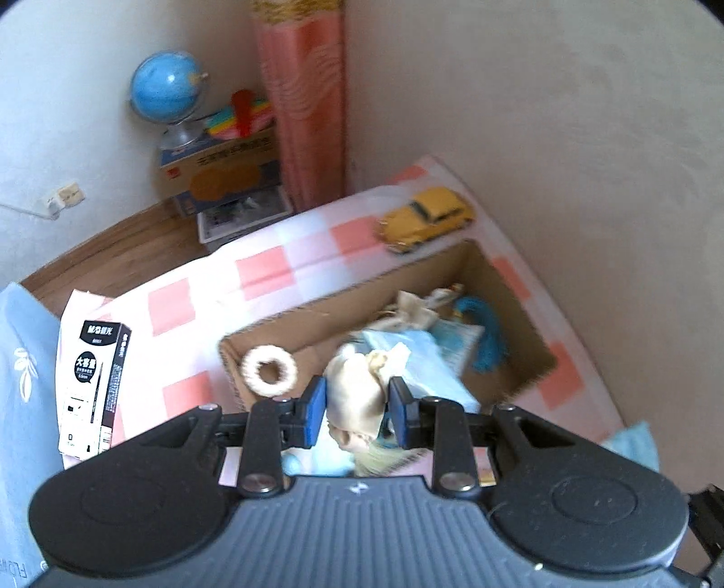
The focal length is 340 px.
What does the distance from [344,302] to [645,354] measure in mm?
293

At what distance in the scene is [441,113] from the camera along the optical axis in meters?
0.402

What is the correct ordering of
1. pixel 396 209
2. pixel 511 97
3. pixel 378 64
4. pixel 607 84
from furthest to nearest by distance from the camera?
pixel 378 64 > pixel 396 209 > pixel 511 97 > pixel 607 84

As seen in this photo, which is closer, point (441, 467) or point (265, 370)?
point (441, 467)

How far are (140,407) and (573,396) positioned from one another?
1.445ft

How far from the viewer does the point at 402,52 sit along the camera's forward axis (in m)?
0.406

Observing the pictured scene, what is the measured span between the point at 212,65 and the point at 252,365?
986 millimetres

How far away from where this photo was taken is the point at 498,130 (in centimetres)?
32.2

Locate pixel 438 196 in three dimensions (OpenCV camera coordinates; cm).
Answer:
(8.9, -12.2, 35.9)

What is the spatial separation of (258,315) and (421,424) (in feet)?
0.842

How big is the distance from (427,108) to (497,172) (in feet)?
0.519

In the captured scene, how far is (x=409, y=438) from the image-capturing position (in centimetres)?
10.2

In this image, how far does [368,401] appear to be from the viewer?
14.4cm

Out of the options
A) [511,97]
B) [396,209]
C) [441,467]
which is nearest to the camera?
[441,467]

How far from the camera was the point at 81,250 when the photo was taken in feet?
3.283

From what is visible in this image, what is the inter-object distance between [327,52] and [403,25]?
0.808 feet

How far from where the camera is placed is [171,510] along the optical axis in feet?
0.151

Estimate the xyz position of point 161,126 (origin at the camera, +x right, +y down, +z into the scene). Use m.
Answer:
(-0.630, -0.568, 0.835)

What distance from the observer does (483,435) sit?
0.300 feet

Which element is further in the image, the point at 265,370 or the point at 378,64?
the point at 378,64

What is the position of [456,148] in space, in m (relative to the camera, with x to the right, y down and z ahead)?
(0.132, -0.211, 0.409)

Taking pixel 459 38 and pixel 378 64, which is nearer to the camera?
pixel 459 38

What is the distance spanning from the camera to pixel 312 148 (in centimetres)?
72.4
